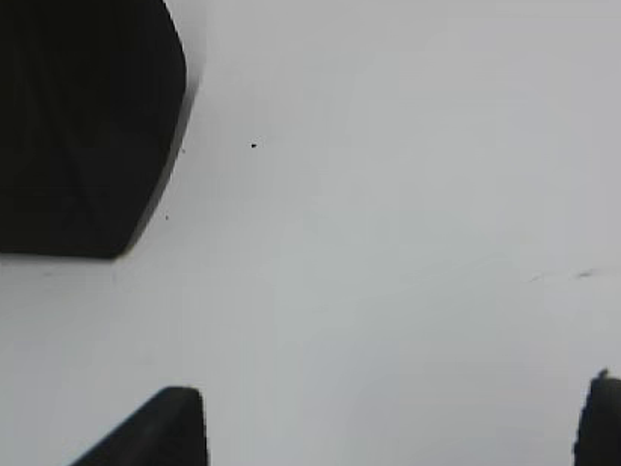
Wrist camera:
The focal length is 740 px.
what's the forward distance to the bag at (47, 104) from the fingertips along the tool axis
Reply in plain English. Roughly 9.7 inches.
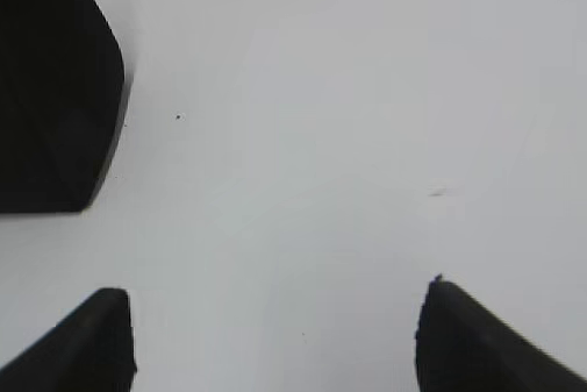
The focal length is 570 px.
what's the forward distance to the bag at (5, 82) from the fingertips along the tool axis
Reply in plain English. Roughly 9.6 inches.
